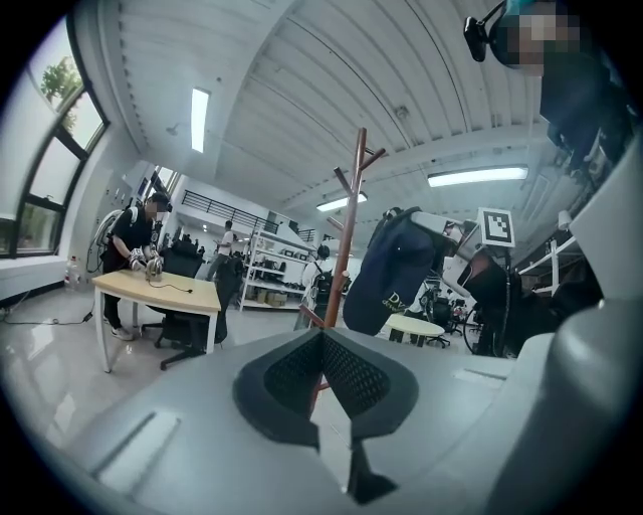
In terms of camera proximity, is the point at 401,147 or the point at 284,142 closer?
the point at 401,147

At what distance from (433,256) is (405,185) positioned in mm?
2616

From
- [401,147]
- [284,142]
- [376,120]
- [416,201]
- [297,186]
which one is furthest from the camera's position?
[297,186]

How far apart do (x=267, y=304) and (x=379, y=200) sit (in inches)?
133.54

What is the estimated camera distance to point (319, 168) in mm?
2362

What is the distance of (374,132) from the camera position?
144.5 centimetres

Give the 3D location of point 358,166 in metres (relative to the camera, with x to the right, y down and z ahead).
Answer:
(0.130, -0.292, 0.444)

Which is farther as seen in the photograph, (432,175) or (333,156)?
(333,156)

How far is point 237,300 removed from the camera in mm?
3279

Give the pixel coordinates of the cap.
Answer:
(397,270)

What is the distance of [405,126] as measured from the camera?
123.1 centimetres

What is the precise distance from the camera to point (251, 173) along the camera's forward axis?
2.797m

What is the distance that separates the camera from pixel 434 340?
10.310 feet

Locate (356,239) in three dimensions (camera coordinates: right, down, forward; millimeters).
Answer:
(1252, -532, 4904)

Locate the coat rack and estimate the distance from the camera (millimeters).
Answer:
(349,226), 424 millimeters

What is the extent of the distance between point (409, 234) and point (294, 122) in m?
2.114

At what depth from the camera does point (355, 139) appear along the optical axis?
1627 mm

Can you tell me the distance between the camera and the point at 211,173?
2.655 meters

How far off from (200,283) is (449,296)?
7.613 meters
